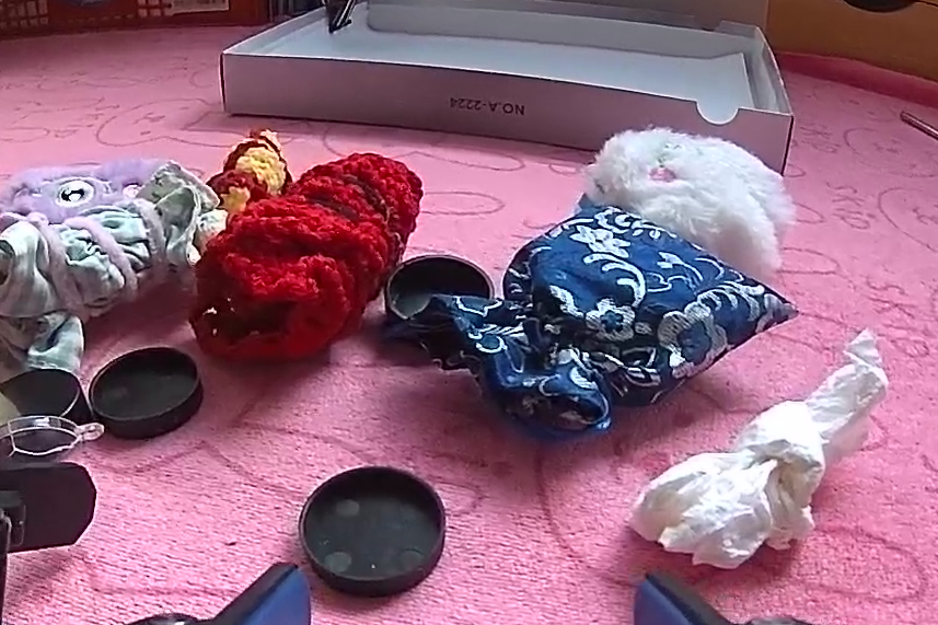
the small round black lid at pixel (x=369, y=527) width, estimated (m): 0.033
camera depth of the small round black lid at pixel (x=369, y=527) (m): 0.187
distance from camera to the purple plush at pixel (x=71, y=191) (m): 0.263
